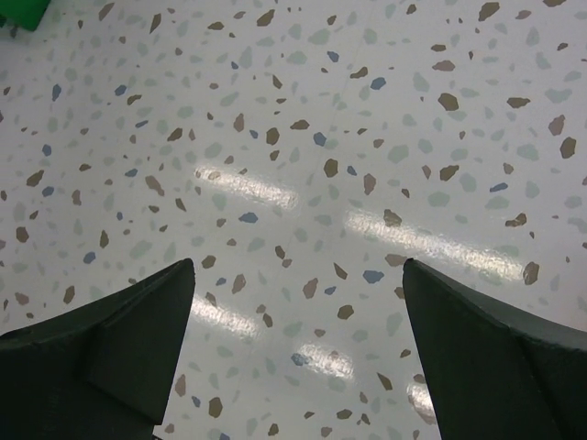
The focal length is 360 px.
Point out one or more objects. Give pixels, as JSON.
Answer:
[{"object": "green tray", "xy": [18, 9]}]

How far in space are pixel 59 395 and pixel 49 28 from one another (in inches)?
21.51

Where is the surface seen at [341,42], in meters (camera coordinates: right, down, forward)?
(0.043, -0.192, 0.376)

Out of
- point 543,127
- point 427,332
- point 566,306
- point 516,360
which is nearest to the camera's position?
point 516,360

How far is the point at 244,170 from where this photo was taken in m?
0.374

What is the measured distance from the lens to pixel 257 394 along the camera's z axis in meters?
0.339

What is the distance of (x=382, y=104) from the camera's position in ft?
1.175

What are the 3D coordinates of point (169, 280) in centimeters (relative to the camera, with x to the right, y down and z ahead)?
(-4.4, 1.9, 12.1)

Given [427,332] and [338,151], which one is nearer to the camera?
[427,332]

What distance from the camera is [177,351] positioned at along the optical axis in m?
0.130

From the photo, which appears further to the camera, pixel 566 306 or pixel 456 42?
pixel 456 42

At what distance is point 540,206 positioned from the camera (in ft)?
1.045

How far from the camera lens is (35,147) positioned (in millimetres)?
427

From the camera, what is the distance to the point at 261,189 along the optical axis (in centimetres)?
36.8

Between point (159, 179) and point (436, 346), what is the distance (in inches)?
13.81

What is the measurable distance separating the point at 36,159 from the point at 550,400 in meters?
0.521

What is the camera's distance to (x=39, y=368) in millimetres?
62

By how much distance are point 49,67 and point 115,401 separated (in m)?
0.503
